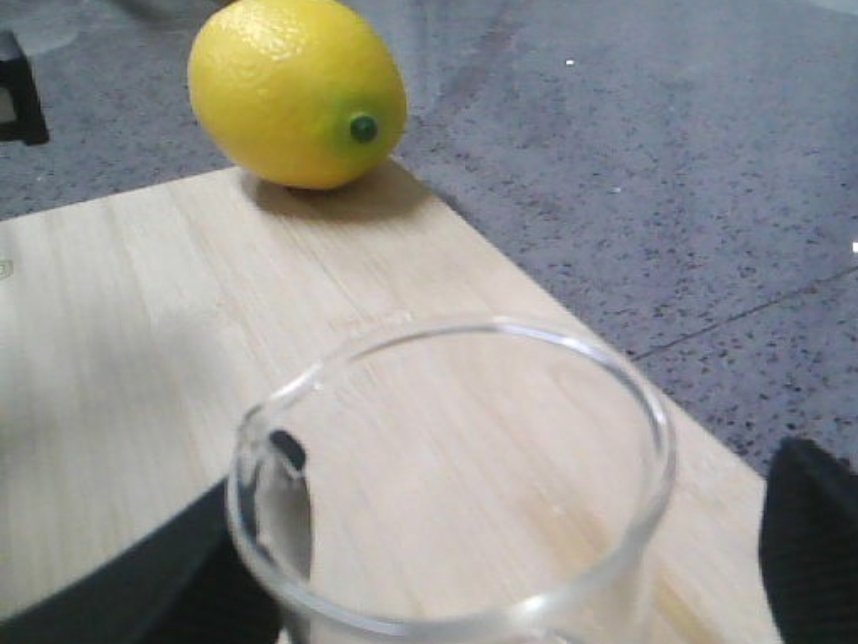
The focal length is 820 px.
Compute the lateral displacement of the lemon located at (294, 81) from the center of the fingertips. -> left: 0.074 meters
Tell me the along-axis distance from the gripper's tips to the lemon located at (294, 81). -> approx. 0.158 meters
